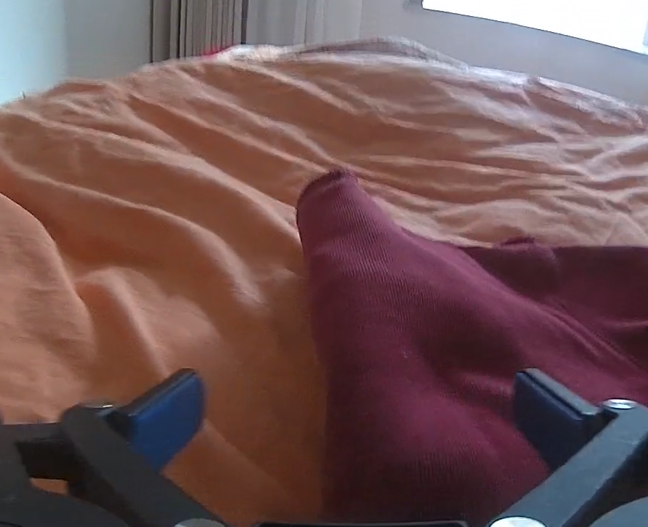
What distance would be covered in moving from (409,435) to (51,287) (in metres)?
0.24

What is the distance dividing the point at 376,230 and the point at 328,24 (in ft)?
8.25

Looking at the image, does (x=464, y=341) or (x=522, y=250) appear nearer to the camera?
(x=464, y=341)

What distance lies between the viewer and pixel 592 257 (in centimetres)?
32.8

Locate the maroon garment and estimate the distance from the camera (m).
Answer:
[470, 327], 0.231 m

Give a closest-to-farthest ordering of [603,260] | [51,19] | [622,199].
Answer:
[603,260] < [622,199] < [51,19]

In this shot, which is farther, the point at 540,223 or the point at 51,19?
the point at 51,19

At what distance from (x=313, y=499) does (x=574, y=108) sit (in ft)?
2.37

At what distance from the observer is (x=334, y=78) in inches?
25.68

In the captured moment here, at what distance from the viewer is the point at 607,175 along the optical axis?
0.56 m

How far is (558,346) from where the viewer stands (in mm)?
248

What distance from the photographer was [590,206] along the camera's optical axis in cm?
47.6

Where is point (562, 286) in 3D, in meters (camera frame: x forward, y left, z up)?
(0.323, -0.151, -0.016)

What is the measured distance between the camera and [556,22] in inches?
101.66

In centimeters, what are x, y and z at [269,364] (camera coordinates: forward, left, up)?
(27.7, 2.8, -5.2)

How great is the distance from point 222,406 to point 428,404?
10.0 centimetres

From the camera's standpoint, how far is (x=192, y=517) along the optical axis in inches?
2.61

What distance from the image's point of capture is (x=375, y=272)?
23.9cm
